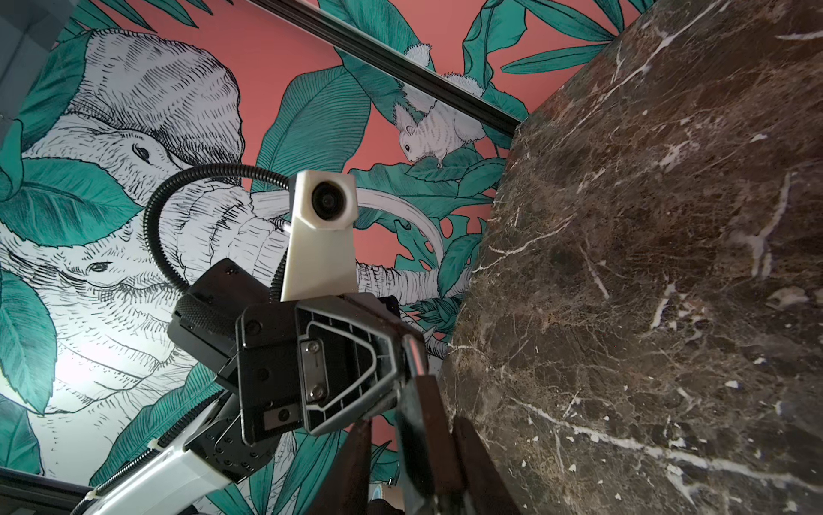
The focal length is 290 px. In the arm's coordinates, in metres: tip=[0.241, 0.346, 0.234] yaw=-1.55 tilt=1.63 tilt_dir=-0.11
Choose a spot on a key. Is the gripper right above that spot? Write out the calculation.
Key: at (415, 356)
Spot straight below the gripper: (405, 432)
Error right in the image ≈ 0.018 m
Error up in the image ≈ 0.013 m
Image right, in the arm's axes = (cos(yaw), sin(yaw)) = (cos(-1.55), sin(-1.55)) = (0.021, -1.000)
Image up, in the arm's axes = (-sin(yaw), cos(yaw)) = (1.000, 0.021)
Move = error right * image right + error up * image up = 0.018 * (0.021, -1.000) + 0.013 * (1.000, 0.021) = (0.013, -0.018) m
Goal = tip + move = (0.241, 0.346) + (0.013, -0.018) = (0.254, 0.328) m
Distance to move = sqrt(0.013^2 + (-0.018)^2) = 0.022 m
Lined up (within 0.02 m)? 0.022 >= 0.02, so no
